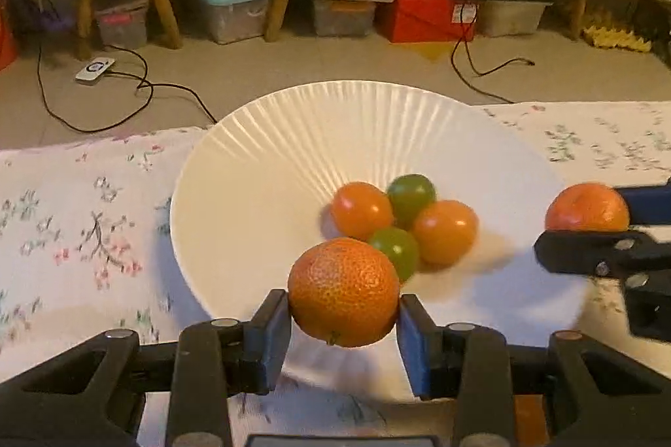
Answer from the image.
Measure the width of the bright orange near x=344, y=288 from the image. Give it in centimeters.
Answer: Around 3.4 centimeters across.
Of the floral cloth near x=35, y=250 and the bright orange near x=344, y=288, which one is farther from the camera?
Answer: I'd go with the floral cloth.
